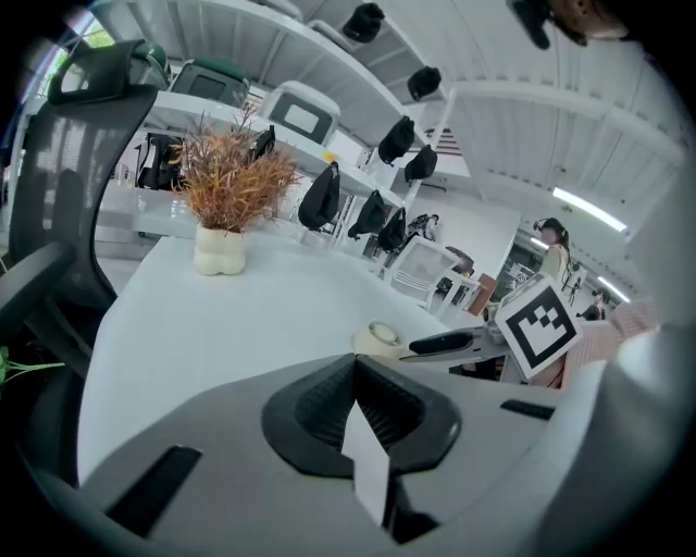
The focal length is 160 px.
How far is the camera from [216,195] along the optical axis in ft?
0.589

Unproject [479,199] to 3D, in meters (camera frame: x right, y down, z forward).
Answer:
(3.094, -1.849, 3.138)

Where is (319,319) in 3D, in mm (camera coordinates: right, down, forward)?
(-50, 70, 259)

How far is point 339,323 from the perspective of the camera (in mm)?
270

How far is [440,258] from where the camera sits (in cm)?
109.7

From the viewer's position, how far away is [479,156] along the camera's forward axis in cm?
193.5

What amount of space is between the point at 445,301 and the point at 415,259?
2.014 ft

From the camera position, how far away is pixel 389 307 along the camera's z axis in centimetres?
41.2

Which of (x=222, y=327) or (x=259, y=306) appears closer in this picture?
(x=222, y=327)

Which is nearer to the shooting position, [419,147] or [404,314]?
[404,314]

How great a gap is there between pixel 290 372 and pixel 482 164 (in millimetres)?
3717

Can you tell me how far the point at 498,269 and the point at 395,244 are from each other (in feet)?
12.273

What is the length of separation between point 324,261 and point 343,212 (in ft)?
3.255

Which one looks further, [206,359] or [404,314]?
[404,314]

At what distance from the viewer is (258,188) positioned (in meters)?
0.218

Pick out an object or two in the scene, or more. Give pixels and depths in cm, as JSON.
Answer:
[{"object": "fan", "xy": [382, 337], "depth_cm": 21.2}]

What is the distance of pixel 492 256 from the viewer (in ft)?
10.104

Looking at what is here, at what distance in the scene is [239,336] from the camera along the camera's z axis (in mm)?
163
